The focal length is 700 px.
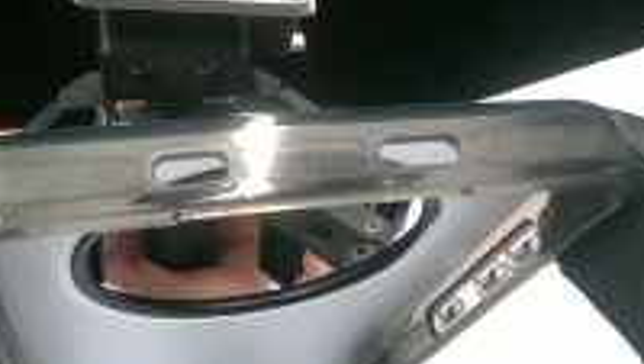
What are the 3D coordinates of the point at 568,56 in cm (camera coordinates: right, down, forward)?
(44.3, -23.3, 135.0)

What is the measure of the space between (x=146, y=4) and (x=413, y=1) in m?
1.072

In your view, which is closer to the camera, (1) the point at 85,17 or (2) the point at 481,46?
(1) the point at 85,17

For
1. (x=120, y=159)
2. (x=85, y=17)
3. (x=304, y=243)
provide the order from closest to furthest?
(x=120, y=159) → (x=304, y=243) → (x=85, y=17)

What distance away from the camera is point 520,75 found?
1.330 meters

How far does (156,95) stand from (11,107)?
0.933 metres

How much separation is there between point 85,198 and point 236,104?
0.158 m

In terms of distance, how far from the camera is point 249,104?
8.87 inches

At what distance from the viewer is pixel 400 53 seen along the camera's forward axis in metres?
1.232

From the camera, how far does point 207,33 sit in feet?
0.687

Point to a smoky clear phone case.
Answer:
[259,162]

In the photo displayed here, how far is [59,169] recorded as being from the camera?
0.230 ft

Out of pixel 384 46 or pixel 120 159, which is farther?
pixel 384 46

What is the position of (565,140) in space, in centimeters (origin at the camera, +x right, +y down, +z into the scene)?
(2.8, -0.5, 8.6)

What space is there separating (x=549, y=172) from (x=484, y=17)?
4.065 feet

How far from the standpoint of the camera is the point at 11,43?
3.285 ft

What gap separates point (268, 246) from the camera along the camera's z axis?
0.655 ft

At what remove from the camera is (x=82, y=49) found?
1.049m
